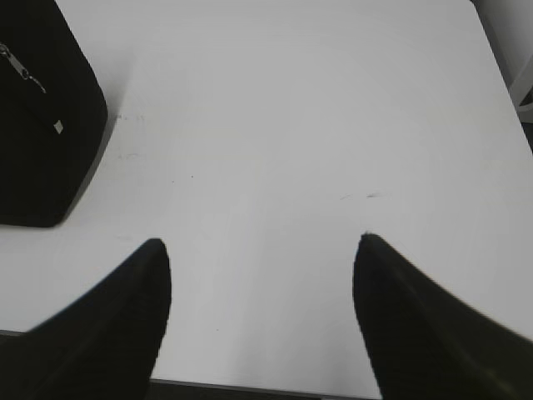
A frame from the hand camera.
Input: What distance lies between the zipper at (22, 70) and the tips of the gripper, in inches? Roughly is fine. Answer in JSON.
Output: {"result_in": 12}
